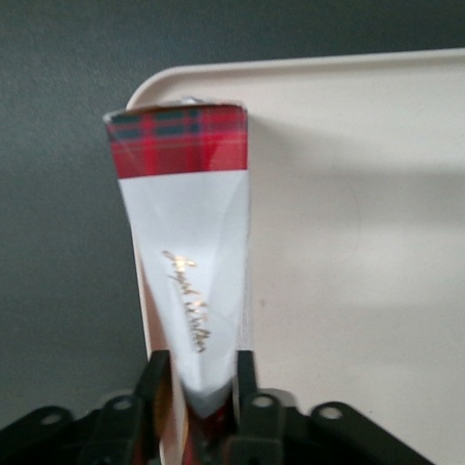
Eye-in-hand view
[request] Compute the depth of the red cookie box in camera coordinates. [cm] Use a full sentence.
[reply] The range from the camera to the red cookie box is 12.8 cm.
